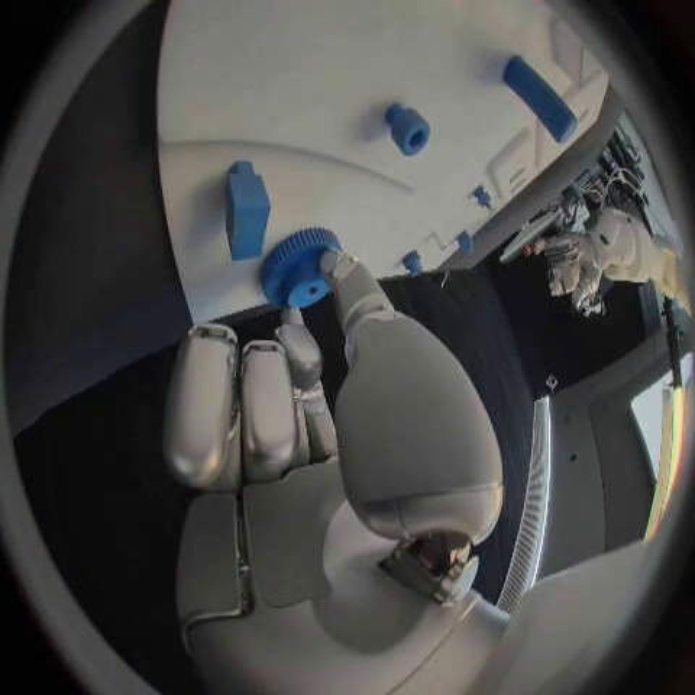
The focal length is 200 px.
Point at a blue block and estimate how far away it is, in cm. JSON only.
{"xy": [246, 210], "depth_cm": 5.0}
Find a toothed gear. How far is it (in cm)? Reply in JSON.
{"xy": [300, 267], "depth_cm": 11.1}
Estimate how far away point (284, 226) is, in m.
0.10
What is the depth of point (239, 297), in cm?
12.5
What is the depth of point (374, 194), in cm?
10.7
